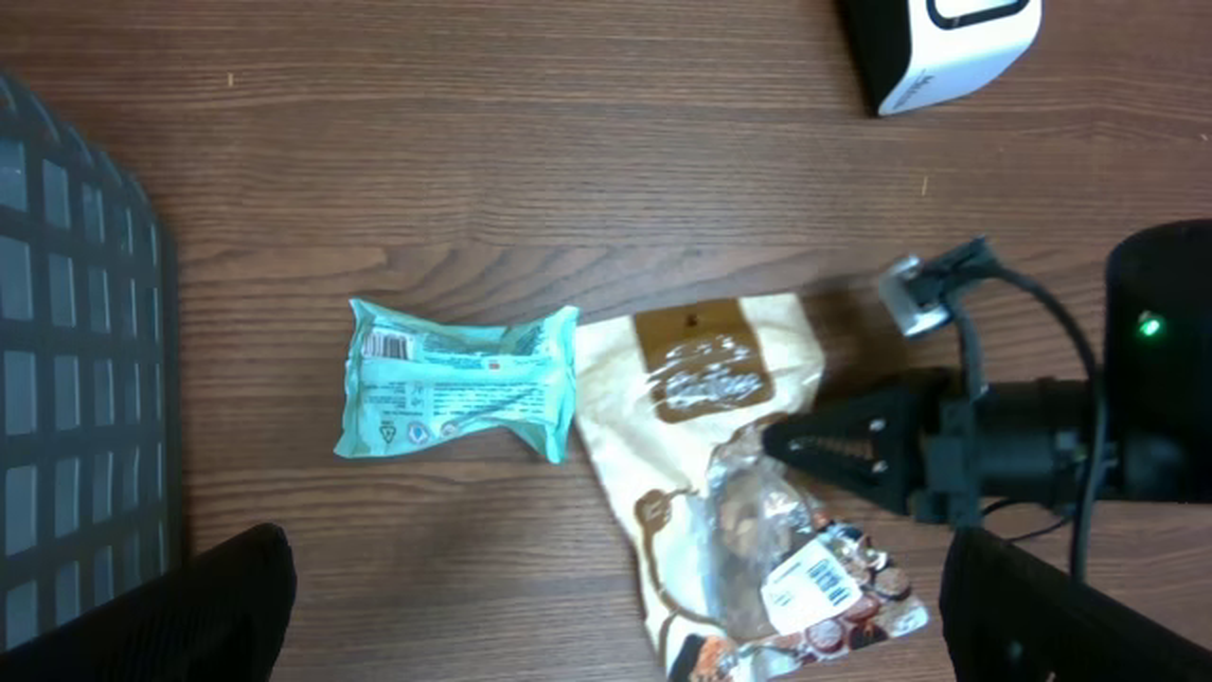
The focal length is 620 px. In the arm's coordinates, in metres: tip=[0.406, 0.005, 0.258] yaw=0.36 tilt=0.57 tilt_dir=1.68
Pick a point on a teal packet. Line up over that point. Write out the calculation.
Teal packet: at (444, 381)
Spot straight below the gripper: (535, 448)
Offset right in the picture ≈ -0.048 m
Offset up in the picture ≈ 0.035 m
Picture right, in the arm's axes = (cos(yaw), sin(yaw)) = (cos(0.36), sin(0.36)) = (0.936, 0.352)
Picture up, in the arm's axes = (-sin(yaw), cos(yaw)) = (-0.352, 0.936)
Move = offset right × picture right + offset up × picture up = -0.048 × (0.936, 0.352) + 0.035 × (-0.352, 0.936) = (-0.057, 0.016) m
New position = tip + move = (0.406, 0.005) + (-0.057, 0.016) = (0.349, 0.021) m
Distance to move = √((-0.057)² + 0.016²) = 0.059 m
Lined up to begin with (within 0.02 m)? 0.059 ≥ 0.02, so no
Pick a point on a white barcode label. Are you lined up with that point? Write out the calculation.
White barcode label: at (809, 588)
Spot straight below the gripper: (535, 448)
Offset right in the picture ≈ 0.166 m
Offset up in the picture ≈ -0.085 m
Picture right, in the arm's axes = (cos(yaw), sin(yaw)) = (cos(0.36), sin(0.36)) = (0.936, 0.352)
Picture up, in the arm's axes = (-sin(yaw), cos(yaw)) = (-0.352, 0.936)
Move = offset right × picture right + offset up × picture up = 0.166 × (0.936, 0.352) + (-0.085) × (-0.352, 0.936) = (0.185, -0.021) m
New position = tip + move = (0.406, 0.005) + (0.185, -0.021) = (0.591, -0.016) m
Distance to move = √(0.185² + (-0.021)²) = 0.186 m
Lined up (within 0.02 m)? 0.186 ≥ 0.02, so no
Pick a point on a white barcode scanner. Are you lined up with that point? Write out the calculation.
White barcode scanner: at (936, 46)
Spot straight below the gripper: (535, 448)
Offset right in the picture ≈ 0.220 m
Offset up in the picture ≈ 0.228 m
Picture right, in the arm's axes = (cos(yaw), sin(yaw)) = (cos(0.36), sin(0.36)) = (0.936, 0.352)
Picture up, in the arm's axes = (-sin(yaw), cos(yaw)) = (-0.352, 0.936)
Move = offset right × picture right + offset up × picture up = 0.220 × (0.936, 0.352) + 0.228 × (-0.352, 0.936) = (0.126, 0.291) m
New position = tip + move = (0.406, 0.005) + (0.126, 0.291) = (0.532, 0.296) m
Distance to move = √(0.126² + 0.291²) = 0.317 m
Lined up (within 0.02 m)? 0.317 ≥ 0.02, so no
